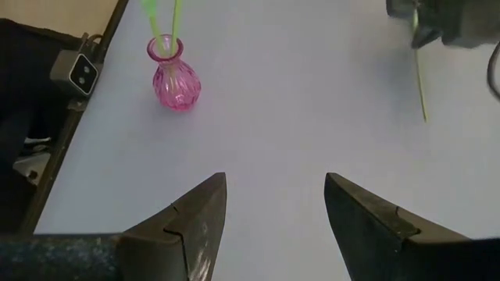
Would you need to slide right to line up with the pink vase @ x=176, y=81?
nope
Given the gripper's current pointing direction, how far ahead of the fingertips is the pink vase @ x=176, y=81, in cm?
21.8 centimeters
